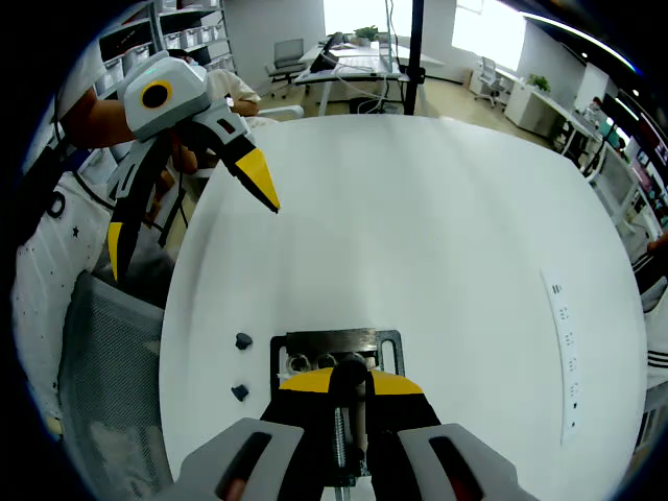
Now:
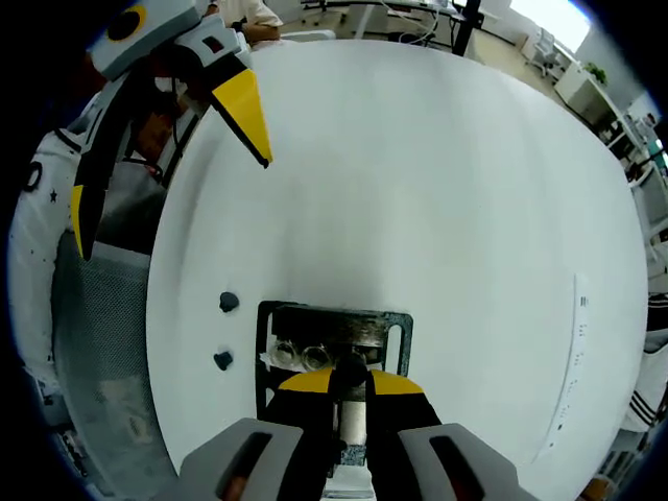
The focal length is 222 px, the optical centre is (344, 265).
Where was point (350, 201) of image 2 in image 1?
[335, 250]
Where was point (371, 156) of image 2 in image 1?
[347, 212]
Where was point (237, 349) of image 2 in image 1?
[252, 382]
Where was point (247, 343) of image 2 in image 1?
[262, 377]
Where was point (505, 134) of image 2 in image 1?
[456, 172]
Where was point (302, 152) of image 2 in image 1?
[293, 215]
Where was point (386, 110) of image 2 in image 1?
[356, 173]
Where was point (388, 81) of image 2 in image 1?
[355, 148]
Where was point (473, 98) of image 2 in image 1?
[426, 148]
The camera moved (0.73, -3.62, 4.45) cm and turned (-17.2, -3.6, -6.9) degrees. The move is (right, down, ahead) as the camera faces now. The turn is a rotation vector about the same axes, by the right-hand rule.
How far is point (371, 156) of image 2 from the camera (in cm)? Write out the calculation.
Match in image 1: (347, 212)
Lens distortion: too large to triangulate
Estimated depth ≈ 21.5 cm
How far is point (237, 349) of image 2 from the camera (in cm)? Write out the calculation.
Match in image 1: (252, 382)
Lens distortion: too large to triangulate
Estimated depth ≈ 18.9 cm
